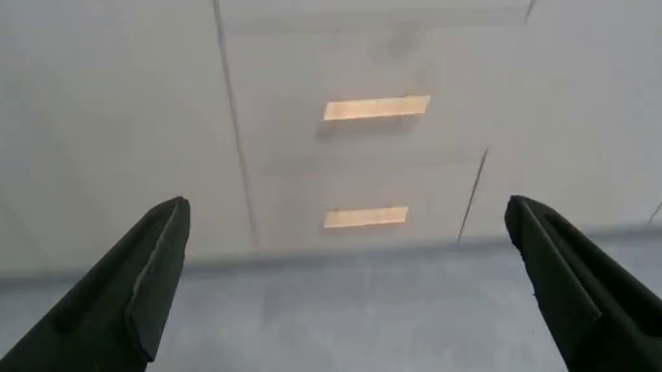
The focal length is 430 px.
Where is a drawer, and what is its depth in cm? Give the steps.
Location: (427, 187)
Edges: (255, 215), (467, 199)
Size in the image = sqrt((467 - 255)^2 + (215 - 199)^2) = 213 px
True size: about 41.5 cm
Distance from the camera = focal length * true size / size in the image = 430 * 41.5 / 213 = 83.8 cm
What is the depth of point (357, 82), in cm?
62.9
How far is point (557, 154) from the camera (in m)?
0.79
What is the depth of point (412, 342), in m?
0.83
